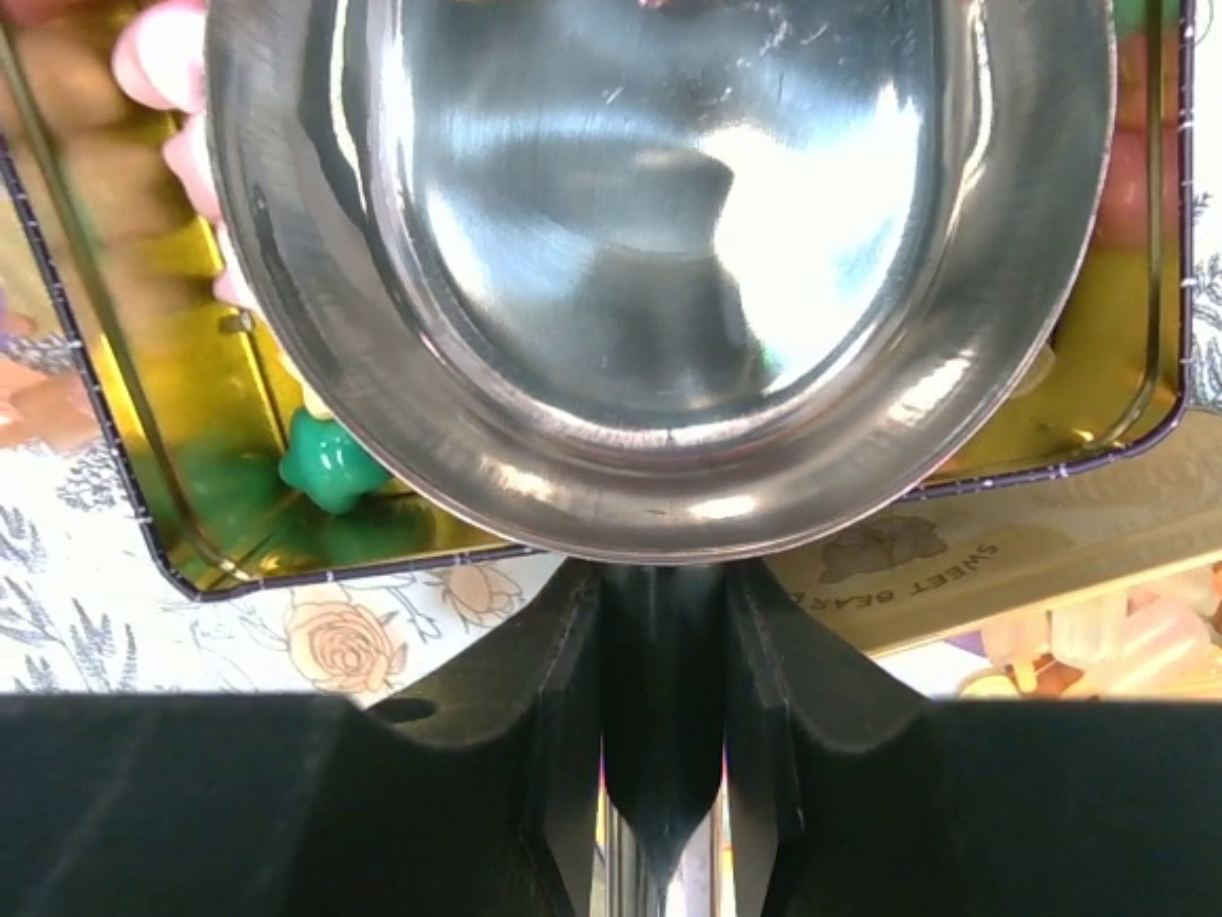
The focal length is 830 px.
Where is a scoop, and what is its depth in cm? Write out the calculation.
Position in the image: (662, 283)
Edges: (237, 248), (1083, 248)
Apparent size = 1083 - 237 = 846 px
Actual size ~ 10.8 cm
Distance = focal length * actual size / apparent size = 830 * 10.8 / 846 = 10.6 cm
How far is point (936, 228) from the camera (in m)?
0.110
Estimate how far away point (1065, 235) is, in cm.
10.6
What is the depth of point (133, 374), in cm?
14.3
